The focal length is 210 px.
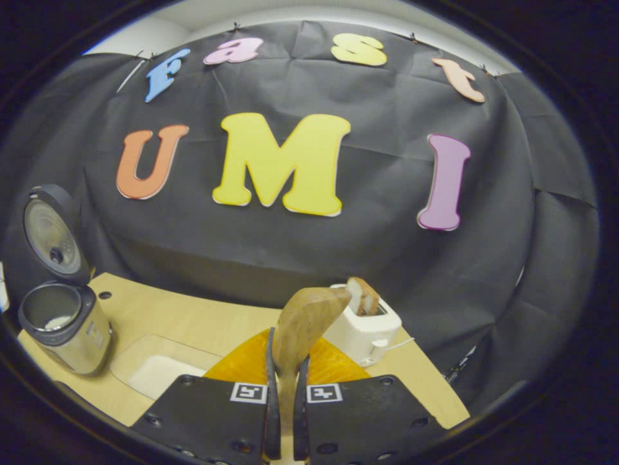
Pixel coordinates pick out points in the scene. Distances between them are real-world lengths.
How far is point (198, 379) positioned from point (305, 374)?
49 mm

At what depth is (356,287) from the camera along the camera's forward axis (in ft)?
1.56

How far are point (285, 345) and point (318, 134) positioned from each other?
1.830 ft

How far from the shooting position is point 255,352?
0.310 ft

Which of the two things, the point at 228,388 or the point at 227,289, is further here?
the point at 227,289

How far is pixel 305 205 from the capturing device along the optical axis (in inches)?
21.41

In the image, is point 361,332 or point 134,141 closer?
point 361,332

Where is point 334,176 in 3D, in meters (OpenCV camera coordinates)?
(0.068, -0.163, 0.527)

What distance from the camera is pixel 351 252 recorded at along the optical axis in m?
0.56

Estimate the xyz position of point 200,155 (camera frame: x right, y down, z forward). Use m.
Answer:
(-0.316, -0.275, 0.544)

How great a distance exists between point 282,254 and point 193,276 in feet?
1.03

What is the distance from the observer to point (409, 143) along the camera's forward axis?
0.50 metres

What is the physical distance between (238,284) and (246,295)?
4.8 cm

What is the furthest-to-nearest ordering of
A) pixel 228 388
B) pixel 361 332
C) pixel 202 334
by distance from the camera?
pixel 202 334 → pixel 361 332 → pixel 228 388

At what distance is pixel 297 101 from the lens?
508 mm

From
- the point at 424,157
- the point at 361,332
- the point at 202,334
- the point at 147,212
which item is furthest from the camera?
the point at 147,212

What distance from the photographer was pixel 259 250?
570 millimetres

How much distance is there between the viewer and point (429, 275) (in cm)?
57.3

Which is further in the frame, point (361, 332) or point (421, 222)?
point (421, 222)

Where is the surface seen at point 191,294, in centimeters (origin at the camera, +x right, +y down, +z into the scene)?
(-40.3, 23.8, 62.2)

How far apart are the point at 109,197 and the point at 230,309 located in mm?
712

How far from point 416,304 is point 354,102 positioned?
0.72 m

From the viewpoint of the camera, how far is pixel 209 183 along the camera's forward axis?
55.2 cm
